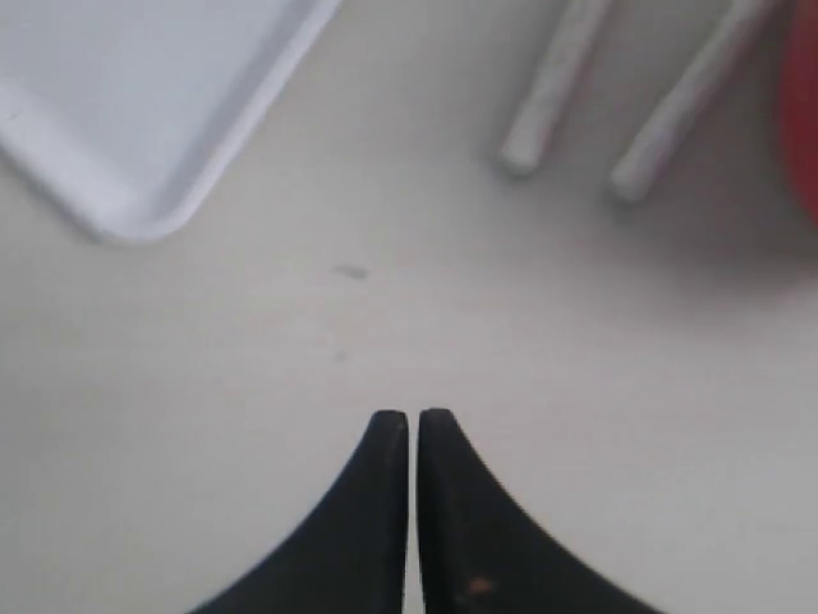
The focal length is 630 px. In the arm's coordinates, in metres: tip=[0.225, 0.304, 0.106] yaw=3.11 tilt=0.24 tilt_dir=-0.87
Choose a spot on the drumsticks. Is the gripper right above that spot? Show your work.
Drumsticks: pixel (556, 77)
Spot straight below the gripper: (459, 316)
Gap right in the image ~ 0.031 m
Gap up in the image ~ 0.088 m
Image right, in the arm's axes = (cos(yaw), sin(yaw)) = (cos(3.11), sin(3.11)) = (-1.000, 0.032)
Image up, in the arm's axes = (-sin(yaw), cos(yaw)) = (-0.032, -1.000)
Move = gap right * image right + gap up * image up = 0.031 * (-1.000, 0.032) + 0.088 * (-0.032, -1.000) = (-0.034, -0.087) m
New position = tip + move = (0.225, 0.304) + (-0.034, -0.087) = (0.191, 0.217) m
Length of the move = sqrt((-0.034)**2 + (-0.087)**2) = 0.093 m
Lined up (within 0.02 m)? 0.093 >= 0.02, so no
